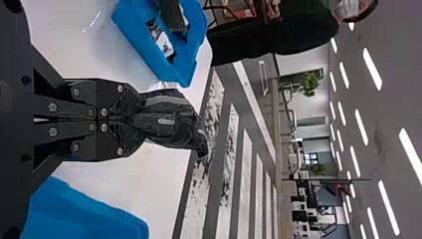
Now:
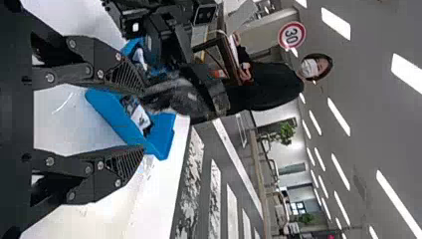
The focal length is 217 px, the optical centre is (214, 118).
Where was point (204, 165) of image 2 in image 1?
[223, 108]
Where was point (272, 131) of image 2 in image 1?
[295, 82]
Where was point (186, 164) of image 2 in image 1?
[206, 106]
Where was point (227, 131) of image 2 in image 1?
[248, 78]
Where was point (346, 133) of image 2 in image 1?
[377, 88]
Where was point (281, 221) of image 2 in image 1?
[292, 168]
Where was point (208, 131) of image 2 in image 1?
[229, 76]
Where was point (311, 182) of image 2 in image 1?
[328, 135]
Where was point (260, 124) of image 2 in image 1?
[284, 74]
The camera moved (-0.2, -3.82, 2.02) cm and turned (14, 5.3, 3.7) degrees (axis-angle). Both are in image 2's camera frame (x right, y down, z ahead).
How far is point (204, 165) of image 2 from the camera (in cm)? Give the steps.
In image 1: (223, 108)
Lens distortion: small
Without the rotation = (223, 108) rotated by (-14, -5.3, -3.7) degrees = (204, 162)
Disparity in y = 162 - 165 = -3 px, too small to triangulate
Depth by eye ~ 312.5 cm
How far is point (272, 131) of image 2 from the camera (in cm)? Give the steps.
In image 1: (295, 82)
Lens distortion: small
Without the rotation = (295, 82) rotated by (-14, -5.3, -3.7) degrees = (271, 131)
Disparity in x = 271 - 272 = -1 px, too small to triangulate
Depth by eye ~ 885.2 cm
